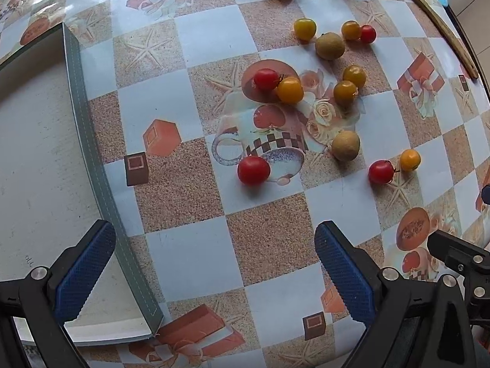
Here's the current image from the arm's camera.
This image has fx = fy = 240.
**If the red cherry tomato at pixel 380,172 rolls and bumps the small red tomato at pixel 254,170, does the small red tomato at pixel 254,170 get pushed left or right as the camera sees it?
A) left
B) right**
A

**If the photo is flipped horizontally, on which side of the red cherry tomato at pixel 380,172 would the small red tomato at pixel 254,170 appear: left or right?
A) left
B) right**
B

